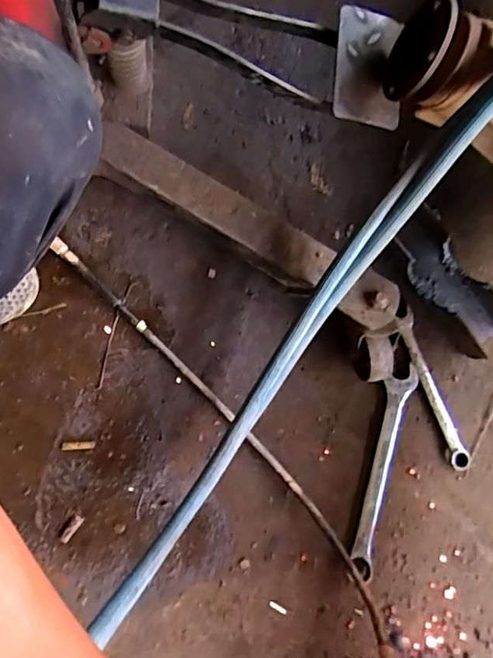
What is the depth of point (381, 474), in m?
0.607
